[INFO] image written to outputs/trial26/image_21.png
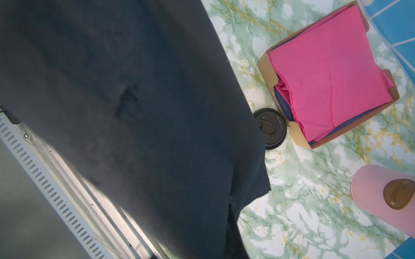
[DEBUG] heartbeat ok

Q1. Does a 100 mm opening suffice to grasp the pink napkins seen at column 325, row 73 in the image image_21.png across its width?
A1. no

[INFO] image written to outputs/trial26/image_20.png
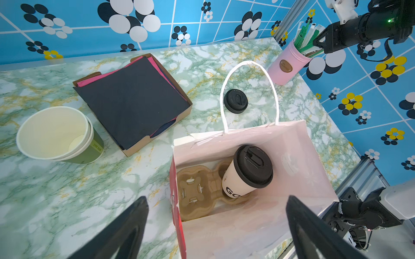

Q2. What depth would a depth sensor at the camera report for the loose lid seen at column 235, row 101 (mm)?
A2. 452

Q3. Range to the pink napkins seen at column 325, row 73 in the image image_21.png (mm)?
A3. 294

